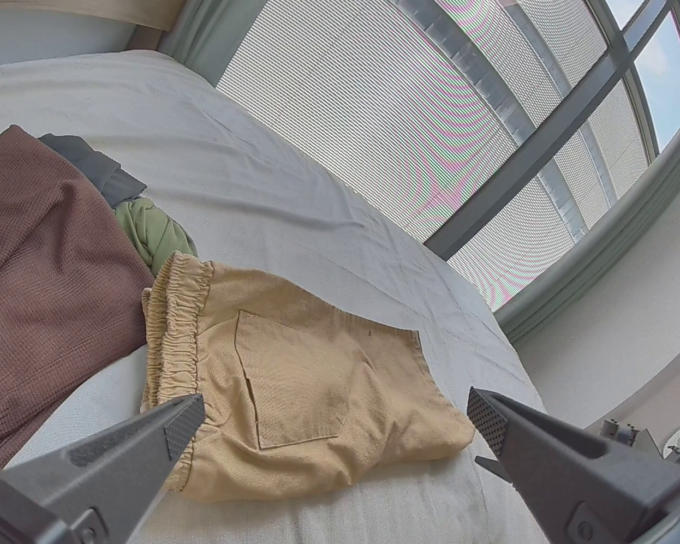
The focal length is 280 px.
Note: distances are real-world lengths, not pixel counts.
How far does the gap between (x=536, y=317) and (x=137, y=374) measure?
218.0 cm

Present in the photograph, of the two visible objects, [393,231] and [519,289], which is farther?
[519,289]

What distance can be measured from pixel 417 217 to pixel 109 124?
4.477 ft

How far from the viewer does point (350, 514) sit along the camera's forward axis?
0.233 metres

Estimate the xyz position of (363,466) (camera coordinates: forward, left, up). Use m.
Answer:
(0.257, -0.025, -0.199)

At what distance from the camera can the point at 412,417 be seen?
1.076 ft

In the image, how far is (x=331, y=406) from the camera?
0.898 ft

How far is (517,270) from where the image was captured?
5.291 feet

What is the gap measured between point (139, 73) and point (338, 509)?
92.9 cm

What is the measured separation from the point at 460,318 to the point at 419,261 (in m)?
0.269

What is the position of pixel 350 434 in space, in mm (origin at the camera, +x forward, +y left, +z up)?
(260, -11, -161)

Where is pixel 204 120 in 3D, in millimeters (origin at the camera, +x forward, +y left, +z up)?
(604, 336, 375)

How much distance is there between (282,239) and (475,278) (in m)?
1.461

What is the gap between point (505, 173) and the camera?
129.8 centimetres

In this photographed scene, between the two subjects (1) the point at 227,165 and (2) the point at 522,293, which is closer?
(1) the point at 227,165

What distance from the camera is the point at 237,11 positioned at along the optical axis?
0.700 metres

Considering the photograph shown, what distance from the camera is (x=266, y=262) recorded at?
0.415m

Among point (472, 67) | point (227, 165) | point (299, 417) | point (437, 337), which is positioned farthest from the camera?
point (472, 67)

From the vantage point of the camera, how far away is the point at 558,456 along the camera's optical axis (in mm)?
48

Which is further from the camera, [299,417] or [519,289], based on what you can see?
[519,289]

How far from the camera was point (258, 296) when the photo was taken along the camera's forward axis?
255 mm

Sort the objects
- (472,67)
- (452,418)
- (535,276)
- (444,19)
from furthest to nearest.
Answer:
1. (535,276)
2. (472,67)
3. (444,19)
4. (452,418)

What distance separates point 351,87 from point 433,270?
32.47 inches
